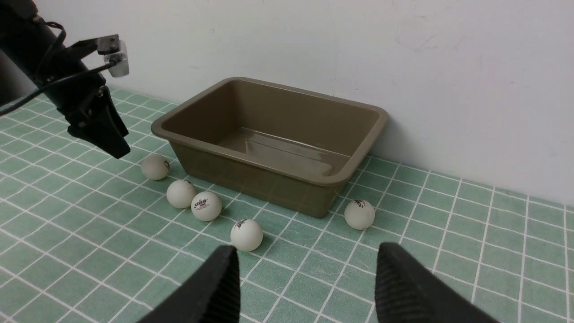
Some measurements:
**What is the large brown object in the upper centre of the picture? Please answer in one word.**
Bin

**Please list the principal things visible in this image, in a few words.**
Brown bin, pale balls, green mat, black grippers, white wall

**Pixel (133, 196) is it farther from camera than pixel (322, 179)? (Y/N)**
Y

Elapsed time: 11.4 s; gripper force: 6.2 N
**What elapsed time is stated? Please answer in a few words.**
11.4 s

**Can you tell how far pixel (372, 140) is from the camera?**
22.5 inches

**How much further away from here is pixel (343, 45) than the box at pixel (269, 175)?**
3.4 inches

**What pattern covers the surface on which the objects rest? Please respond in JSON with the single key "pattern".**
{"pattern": "grid"}

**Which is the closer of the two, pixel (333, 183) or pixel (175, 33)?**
Pixel (333, 183)

